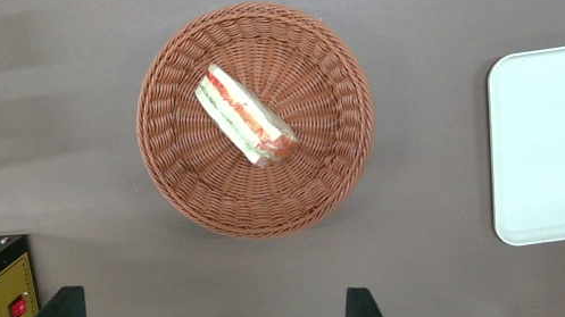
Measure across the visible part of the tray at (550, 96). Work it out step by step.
Actual span ≈ 26.6 cm
Edge pixels: (549, 49), (557, 240)
Span in the image = √((557 − 549)² + (240 − 49)²) = 191 px
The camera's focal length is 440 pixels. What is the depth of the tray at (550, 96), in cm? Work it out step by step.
Depth = focal length × actual span / span in the image = 440 × 26.6 / 191 = 61.3 cm
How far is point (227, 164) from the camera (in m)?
0.600
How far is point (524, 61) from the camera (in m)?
0.574
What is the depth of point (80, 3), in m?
0.578
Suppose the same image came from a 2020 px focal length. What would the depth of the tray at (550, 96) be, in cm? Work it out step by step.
Depth = focal length × actual span / span in the image = 2020 × 26.6 / 191 = 281.3 cm
